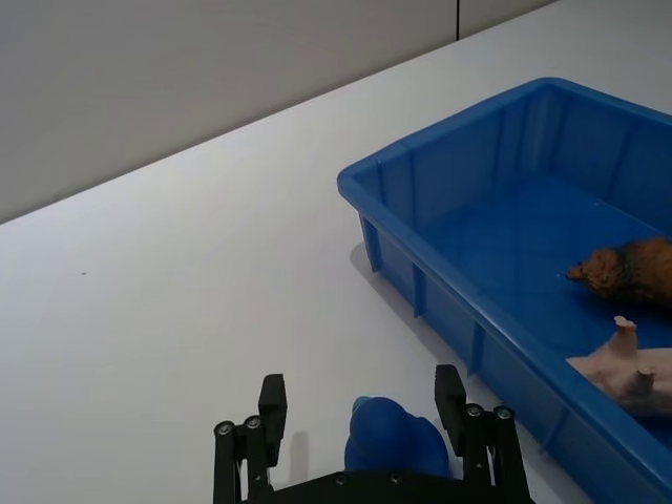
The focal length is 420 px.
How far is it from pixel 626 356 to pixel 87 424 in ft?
0.876

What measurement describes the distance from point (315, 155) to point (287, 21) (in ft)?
0.521

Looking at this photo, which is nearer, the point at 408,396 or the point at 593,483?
the point at 593,483

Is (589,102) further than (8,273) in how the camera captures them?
No

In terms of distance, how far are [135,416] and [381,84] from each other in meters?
0.403

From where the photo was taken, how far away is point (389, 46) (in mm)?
501

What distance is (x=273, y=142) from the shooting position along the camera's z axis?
0.414 meters

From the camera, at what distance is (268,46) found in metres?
0.431

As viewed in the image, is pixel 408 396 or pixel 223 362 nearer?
pixel 408 396

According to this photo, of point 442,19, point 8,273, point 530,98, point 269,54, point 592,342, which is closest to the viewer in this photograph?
point 592,342

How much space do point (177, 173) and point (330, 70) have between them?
214 mm

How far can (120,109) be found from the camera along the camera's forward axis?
393 millimetres

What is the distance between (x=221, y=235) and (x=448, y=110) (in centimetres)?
25.3

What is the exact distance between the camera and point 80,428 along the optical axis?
22.3cm

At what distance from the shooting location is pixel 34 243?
1.140 feet

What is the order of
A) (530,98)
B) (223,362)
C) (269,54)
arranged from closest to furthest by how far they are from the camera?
(223,362) < (530,98) < (269,54)

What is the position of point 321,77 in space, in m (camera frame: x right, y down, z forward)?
(-0.019, -0.196, 0.480)

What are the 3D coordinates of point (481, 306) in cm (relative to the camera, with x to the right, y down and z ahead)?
(5.3, 2.2, 15.4)

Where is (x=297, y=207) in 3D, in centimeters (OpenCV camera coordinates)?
(-3.2, -3.1, 33.4)

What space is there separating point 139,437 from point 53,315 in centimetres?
12.7

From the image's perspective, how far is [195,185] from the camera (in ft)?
1.237

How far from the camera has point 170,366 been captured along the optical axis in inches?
9.60

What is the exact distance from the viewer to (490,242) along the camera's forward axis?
0.888ft
